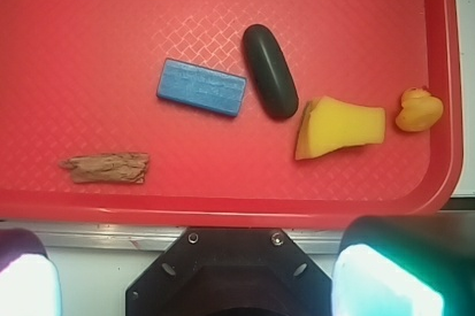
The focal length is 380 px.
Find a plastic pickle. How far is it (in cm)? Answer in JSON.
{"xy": [269, 70], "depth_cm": 27.3}
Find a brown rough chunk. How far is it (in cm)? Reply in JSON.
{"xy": [107, 168], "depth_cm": 28.2}
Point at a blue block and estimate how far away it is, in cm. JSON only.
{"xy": [202, 86], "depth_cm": 28.4}
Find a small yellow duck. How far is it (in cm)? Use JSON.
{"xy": [418, 110], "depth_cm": 27.4}
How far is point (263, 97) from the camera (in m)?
0.284
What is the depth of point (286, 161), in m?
0.291
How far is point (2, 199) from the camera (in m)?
0.280
